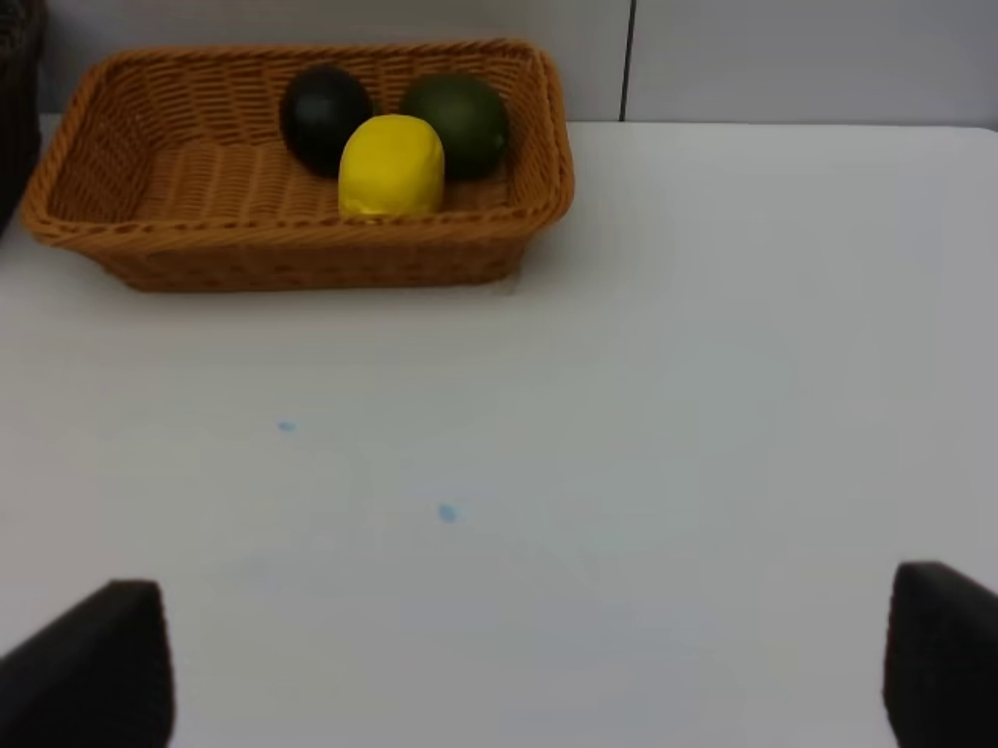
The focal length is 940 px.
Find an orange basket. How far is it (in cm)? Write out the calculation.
Pixel: (298, 257)
Edges: (37, 172), (573, 162)
Apparent size = √((573 − 37)² + (172 − 162)²) = 536 px
True size ≈ 29.1 cm
Distance from the camera = focal length × true size ÷ apparent size = 940 × 29.1 ÷ 536 = 51.0 cm
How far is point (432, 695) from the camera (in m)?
0.378
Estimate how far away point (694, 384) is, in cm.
49.4
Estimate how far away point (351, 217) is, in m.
0.487
